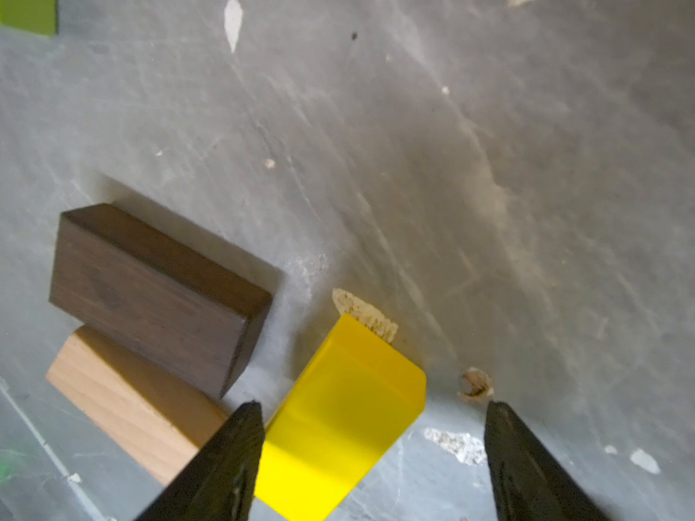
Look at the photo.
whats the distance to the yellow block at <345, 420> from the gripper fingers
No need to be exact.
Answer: ~1 centimeter
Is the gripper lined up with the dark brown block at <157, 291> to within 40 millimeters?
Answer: no
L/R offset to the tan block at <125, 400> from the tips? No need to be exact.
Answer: left: 8 centimeters
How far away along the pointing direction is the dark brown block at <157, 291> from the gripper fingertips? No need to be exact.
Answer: ~1 centimeter
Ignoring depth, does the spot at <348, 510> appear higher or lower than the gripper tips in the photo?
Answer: lower
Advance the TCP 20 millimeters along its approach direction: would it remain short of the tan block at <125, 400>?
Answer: no
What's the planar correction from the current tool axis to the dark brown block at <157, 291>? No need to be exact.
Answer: left: 6 centimeters and up: 3 centimeters
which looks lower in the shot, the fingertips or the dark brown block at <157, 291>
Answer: the fingertips
